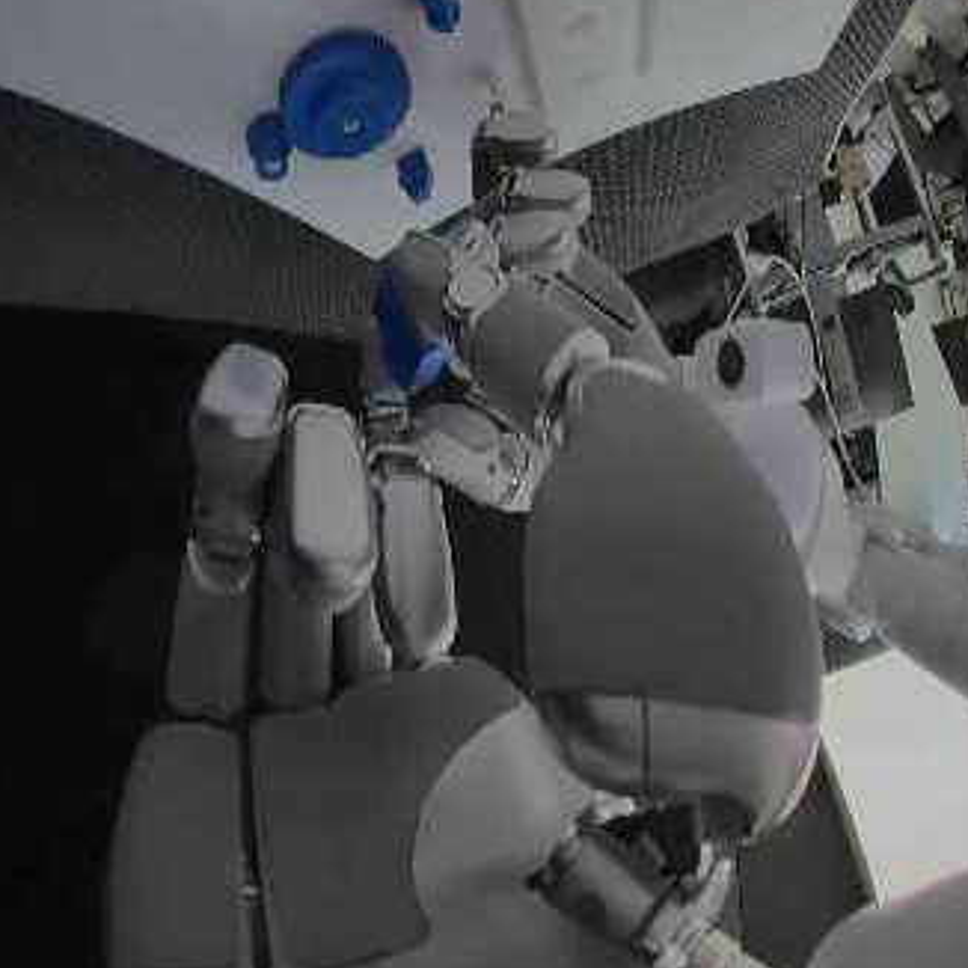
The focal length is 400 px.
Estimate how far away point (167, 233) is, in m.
0.197
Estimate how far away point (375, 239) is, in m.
0.296
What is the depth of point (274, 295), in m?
0.326
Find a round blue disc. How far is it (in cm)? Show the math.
Location: (345, 90)
Edges: (344, 31), (344, 158)
Size in the image = 158 - 31 = 127 px
Real size ≈ 4.7 cm
Depth = focal length × real size / size in the image = 400 × 4.7 / 127 = 14.8 cm
